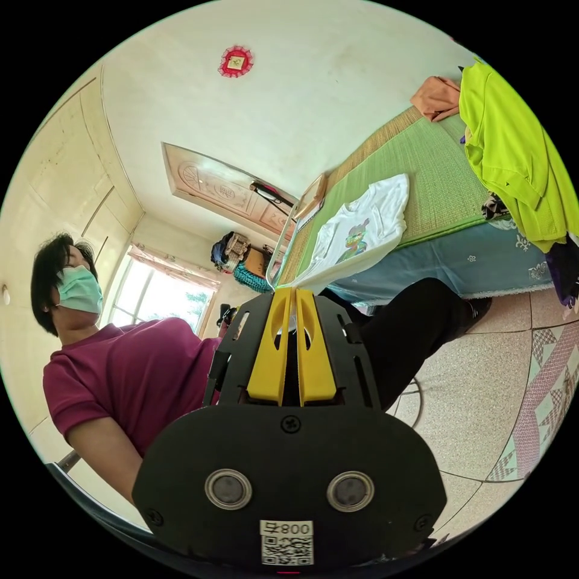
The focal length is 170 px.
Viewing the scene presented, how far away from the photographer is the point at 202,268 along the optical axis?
2937mm

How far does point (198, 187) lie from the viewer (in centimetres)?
173.0

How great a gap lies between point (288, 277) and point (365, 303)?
518 mm

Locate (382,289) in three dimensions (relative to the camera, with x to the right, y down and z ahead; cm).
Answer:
(37.9, -1.7, 64.6)

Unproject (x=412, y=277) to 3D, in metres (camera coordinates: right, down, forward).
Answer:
(0.401, -0.052, 0.478)

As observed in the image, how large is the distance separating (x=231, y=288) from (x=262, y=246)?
1.20m

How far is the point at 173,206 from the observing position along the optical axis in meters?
2.13

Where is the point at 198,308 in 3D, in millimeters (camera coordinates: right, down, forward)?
(-1917, 313, 3159)

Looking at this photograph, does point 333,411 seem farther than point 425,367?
No

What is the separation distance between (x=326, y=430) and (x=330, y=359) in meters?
0.03

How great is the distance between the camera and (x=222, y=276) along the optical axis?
125.31 inches

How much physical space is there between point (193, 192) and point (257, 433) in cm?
265.9

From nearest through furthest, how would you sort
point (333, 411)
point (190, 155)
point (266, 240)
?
point (333, 411) → point (190, 155) → point (266, 240)

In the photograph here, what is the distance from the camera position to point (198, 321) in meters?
3.15

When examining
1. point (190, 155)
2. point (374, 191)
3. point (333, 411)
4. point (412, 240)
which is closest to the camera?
point (333, 411)

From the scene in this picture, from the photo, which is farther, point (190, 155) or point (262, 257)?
point (262, 257)

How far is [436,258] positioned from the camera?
355 mm

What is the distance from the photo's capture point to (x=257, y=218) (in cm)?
207.8

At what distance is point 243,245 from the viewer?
8.143 ft

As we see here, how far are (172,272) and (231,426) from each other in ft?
11.76

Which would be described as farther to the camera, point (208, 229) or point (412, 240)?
point (208, 229)

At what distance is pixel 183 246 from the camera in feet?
9.08

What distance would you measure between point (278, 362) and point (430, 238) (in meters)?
0.46
